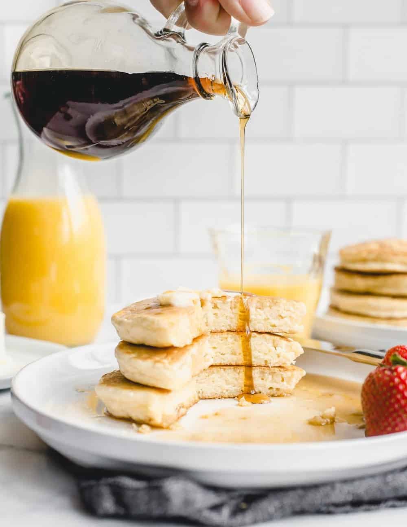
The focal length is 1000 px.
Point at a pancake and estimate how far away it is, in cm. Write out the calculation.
Pixel: (190, 394)
Edge pixels: (105, 403), (304, 374)
Size in the image = √((304 − 105)² + (403 − 374)²) = 201 px
Actual size ≈ 9.5 cm
Depth = focal length × actual size ÷ size in the image = 1000 × 9.5 ÷ 201 = 47.3 cm
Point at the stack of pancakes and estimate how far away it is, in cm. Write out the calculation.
Pixel: (200, 353)
Edge pixels: (100, 380), (301, 328)
Size in the image = √((301 − 100)² + (380 − 328)²) = 208 px
Actual size ≈ 10.3 cm
Depth = focal length × actual size ÷ size in the image = 1000 × 10.3 ÷ 208 = 49.5 cm
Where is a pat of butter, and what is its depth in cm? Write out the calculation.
Pixel: (179, 299)
Edge pixels: (158, 297), (199, 299)
Size in the image = √((199 − 158)² + (299 − 297)²) = 41 px
Actual size ≈ 2.0 cm
Depth = focal length × actual size ÷ size in the image = 1000 × 2.0 ÷ 41 = 48.8 cm
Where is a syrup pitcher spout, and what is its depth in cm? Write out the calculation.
Pixel: (229, 73)
Edge pixels: (205, 44), (252, 110)
Size in the image = √((252 − 205)² + (110 − 44)²) = 81 px
Actual size ≈ 4.1 cm
Depth = focal length × actual size ÷ size in the image = 1000 × 4.1 ÷ 81 = 50.6 cm
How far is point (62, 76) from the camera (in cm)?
50.8
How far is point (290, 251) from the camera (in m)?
0.659
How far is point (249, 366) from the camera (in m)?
0.533
